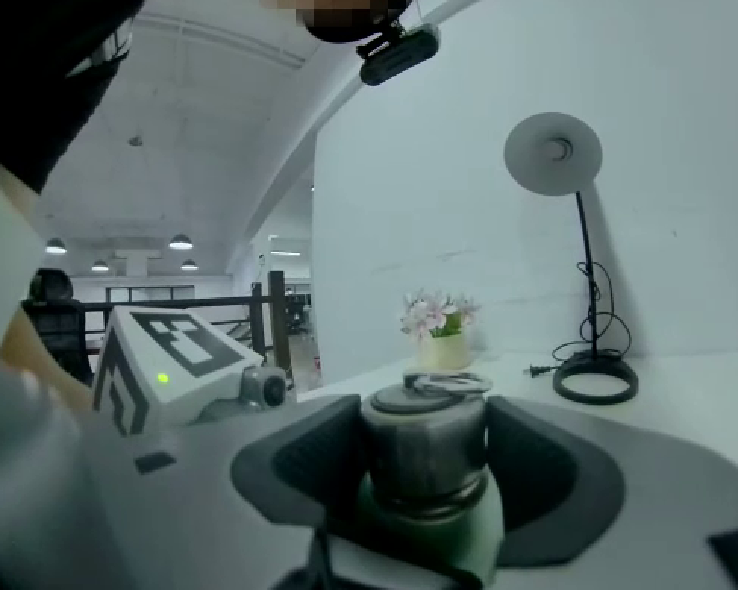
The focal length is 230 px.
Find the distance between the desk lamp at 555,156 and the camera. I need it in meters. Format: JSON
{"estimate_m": 0.26}
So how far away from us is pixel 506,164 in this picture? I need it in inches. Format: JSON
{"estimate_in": 11}
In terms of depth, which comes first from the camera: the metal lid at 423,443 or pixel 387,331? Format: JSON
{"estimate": "metal lid at 423,443"}
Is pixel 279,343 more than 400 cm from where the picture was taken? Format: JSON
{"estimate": false}
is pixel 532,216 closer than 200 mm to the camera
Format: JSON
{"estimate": false}
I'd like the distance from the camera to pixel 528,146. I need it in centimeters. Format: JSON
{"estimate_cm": 24}
